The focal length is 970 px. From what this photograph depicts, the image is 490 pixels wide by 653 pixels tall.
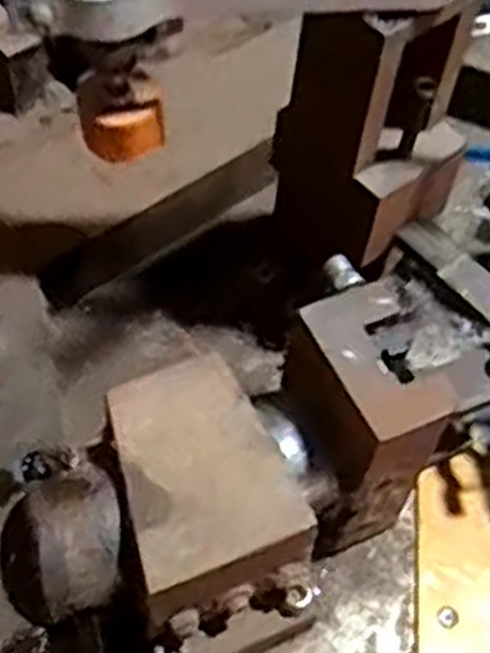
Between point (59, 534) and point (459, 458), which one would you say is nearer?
point (59, 534)

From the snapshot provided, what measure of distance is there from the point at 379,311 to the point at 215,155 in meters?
0.204

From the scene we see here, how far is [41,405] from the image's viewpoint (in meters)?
0.508

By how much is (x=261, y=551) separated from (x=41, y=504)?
0.102m

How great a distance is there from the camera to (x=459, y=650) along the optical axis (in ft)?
1.612

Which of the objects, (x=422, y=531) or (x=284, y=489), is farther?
(x=422, y=531)

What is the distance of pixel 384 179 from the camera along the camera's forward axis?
1.682 feet

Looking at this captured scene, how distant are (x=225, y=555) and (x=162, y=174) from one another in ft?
0.894

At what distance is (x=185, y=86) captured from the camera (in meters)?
0.650

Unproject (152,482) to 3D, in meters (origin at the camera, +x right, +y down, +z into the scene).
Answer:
(-0.042, 0.071, 0.437)

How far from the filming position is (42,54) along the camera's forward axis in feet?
2.198

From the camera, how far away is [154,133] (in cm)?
49.1

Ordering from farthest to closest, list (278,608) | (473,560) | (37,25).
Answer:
(473,560) → (278,608) → (37,25)

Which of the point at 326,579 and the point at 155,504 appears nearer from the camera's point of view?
the point at 155,504

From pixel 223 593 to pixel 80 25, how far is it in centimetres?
25.7

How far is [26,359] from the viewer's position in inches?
20.76

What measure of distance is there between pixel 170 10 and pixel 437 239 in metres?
0.197

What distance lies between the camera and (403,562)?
1.707 feet

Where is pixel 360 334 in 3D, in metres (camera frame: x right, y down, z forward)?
(0.055, 0.004, 0.459)

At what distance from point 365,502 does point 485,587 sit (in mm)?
95

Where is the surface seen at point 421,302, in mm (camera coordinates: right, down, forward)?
(115, -15, 631)

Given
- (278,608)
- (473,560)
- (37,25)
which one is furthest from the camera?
(473,560)

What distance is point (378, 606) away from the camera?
0.506 m
